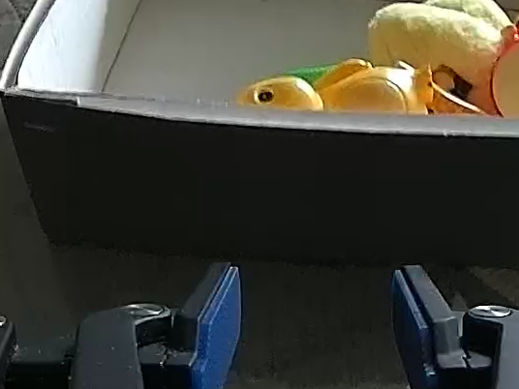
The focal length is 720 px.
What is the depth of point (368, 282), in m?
0.25
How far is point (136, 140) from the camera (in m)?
0.22
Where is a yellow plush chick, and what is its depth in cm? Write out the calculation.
Position in the image: (418, 35)
Opposite edges: (369, 27), (499, 53)
Span in the image = sqrt((499 - 369)^2 + (53 - 27)^2) = 133 px
True span ≈ 5.2 cm
Depth = focal length * true span / span in the image = 720 * 5.2 / 133 = 28.2 cm
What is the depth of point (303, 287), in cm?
24.8
